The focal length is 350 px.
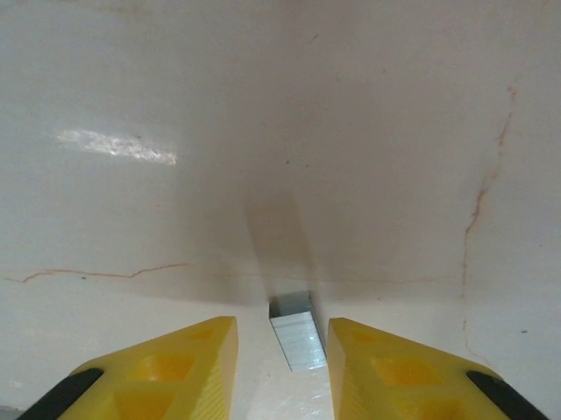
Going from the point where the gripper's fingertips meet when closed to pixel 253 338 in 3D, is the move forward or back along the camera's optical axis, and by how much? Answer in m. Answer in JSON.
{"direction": "forward", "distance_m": 0.017}

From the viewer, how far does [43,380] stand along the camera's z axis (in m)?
0.124

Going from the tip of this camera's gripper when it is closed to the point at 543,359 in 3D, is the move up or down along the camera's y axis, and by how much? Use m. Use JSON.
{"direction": "down", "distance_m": 0.018}

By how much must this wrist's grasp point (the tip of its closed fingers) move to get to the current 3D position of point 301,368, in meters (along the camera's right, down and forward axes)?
(0.006, 0.019, 0.019)

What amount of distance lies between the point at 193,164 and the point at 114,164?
1.8 centimetres

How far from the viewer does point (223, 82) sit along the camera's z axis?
0.228 ft

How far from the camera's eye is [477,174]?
8.1cm

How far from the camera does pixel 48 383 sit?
0.409 feet

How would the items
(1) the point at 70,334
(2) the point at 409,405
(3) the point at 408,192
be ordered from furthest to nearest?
(1) the point at 70,334, (3) the point at 408,192, (2) the point at 409,405

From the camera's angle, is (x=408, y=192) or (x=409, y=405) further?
(x=408, y=192)

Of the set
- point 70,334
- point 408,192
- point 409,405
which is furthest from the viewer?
point 70,334

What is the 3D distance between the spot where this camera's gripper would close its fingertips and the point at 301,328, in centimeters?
1.0

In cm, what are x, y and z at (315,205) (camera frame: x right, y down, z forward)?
(0.9, -0.1, 8.5)

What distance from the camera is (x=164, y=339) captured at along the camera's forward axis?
7.6 centimetres

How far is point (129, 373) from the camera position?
0.063 m

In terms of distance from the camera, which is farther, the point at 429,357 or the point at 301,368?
the point at 301,368

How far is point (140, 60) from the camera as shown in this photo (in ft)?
0.220

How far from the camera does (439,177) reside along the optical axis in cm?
8.1

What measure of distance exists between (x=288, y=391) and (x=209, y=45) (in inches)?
4.67

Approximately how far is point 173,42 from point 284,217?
4.6cm

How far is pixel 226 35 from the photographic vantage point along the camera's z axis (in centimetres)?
6.5

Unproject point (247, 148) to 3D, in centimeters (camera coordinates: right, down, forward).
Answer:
(-0.7, -1.4, 7.7)

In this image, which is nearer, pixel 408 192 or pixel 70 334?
pixel 408 192

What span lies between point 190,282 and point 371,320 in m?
0.057

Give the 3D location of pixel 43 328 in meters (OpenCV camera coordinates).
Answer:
(-0.075, 0.038, 0.109)

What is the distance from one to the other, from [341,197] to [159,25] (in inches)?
2.08
